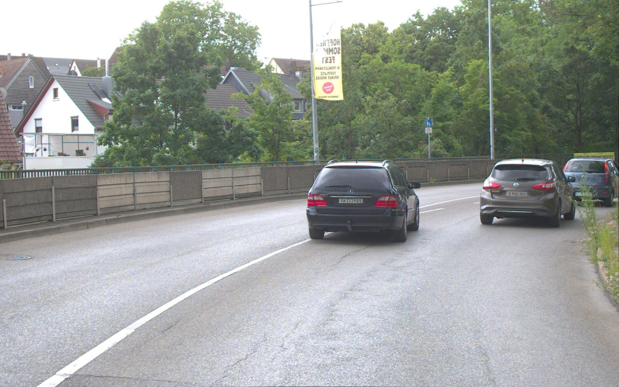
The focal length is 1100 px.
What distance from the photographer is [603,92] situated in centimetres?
7974

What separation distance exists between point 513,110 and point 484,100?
2865 mm

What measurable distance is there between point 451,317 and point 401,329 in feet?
3.33

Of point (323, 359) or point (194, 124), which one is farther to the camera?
point (194, 124)

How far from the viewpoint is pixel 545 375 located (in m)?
8.42

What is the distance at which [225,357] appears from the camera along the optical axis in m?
8.93

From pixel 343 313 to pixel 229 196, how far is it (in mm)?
19732

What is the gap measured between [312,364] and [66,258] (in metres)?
8.61

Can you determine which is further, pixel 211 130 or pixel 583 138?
pixel 583 138

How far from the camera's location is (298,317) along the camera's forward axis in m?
11.2

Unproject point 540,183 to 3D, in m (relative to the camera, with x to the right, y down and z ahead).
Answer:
(5.15, -0.13, 24.38)

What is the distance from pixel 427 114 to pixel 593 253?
171 ft

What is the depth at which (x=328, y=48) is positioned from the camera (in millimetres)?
41815

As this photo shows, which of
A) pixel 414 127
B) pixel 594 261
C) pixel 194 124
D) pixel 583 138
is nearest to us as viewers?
pixel 594 261

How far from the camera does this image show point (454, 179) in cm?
4890

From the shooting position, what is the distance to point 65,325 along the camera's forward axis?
1032cm

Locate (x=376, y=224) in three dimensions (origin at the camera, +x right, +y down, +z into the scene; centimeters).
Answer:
(119, 60, 1907)

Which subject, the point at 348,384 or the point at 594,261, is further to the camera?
the point at 594,261

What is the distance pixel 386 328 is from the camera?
10616mm

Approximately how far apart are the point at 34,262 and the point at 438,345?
26.4 feet

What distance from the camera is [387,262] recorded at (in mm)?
17102

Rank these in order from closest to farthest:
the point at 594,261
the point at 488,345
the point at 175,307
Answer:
the point at 488,345 → the point at 175,307 → the point at 594,261

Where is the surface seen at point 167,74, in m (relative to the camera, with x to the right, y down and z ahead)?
(-5.78, -4.72, 45.59)
